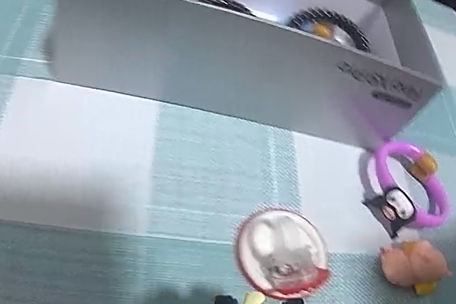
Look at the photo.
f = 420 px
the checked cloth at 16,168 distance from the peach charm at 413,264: 184 millimeters.
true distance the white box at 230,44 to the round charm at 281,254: 92 millimeters.
